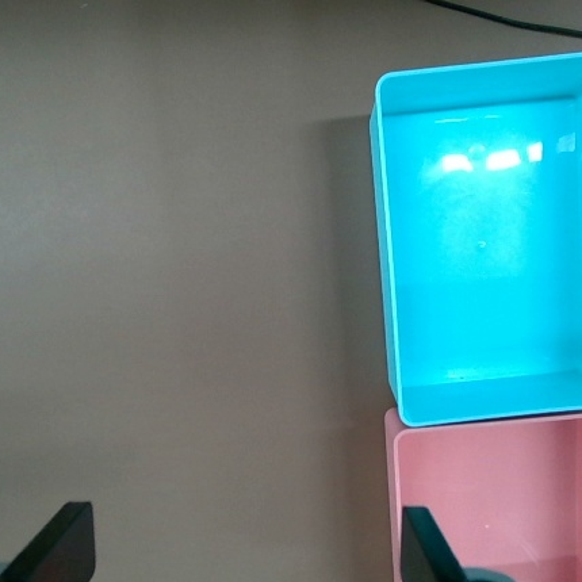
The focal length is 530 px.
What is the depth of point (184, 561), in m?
0.621
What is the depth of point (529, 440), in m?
0.597
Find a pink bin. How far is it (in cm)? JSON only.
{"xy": [533, 500], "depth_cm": 60.7}
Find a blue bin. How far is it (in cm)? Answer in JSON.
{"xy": [513, 165], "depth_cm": 56.0}
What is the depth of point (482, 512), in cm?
60.9
